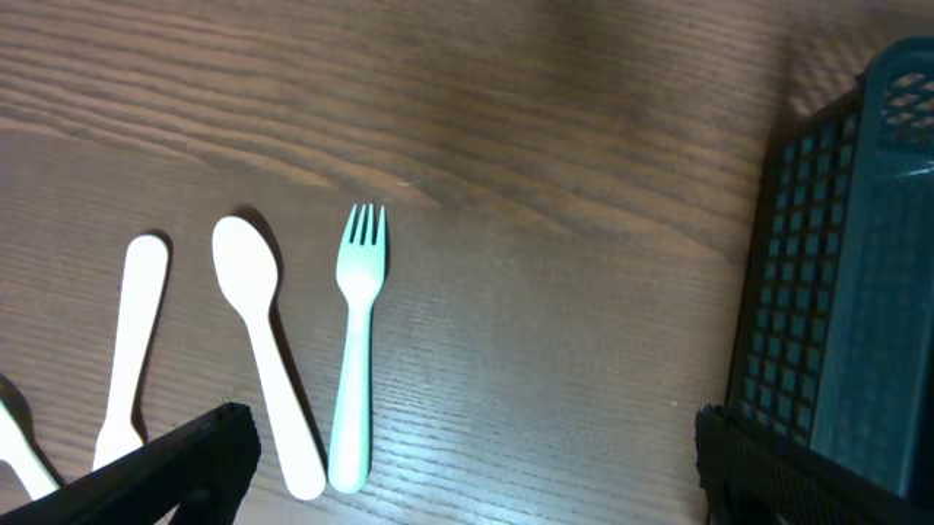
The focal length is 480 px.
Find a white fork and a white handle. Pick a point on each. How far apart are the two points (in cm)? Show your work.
White fork: pixel (361, 255), depth ≈ 25.6 cm
White handle: pixel (348, 467), depth ≈ 26.0 cm
Gap in the image plane ≈ 11.7 cm
Depth gap = 26.0 - 25.6 = 0.4 cm
Straight-line distance = √(gap in the image plane² + depth gap²) = √(11.7² + 0.4²) = 11.7 cm
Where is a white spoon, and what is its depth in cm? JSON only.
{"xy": [244, 261], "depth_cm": 25.9}
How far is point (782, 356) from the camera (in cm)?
21.2
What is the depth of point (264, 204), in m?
0.267
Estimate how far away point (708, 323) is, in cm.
26.3
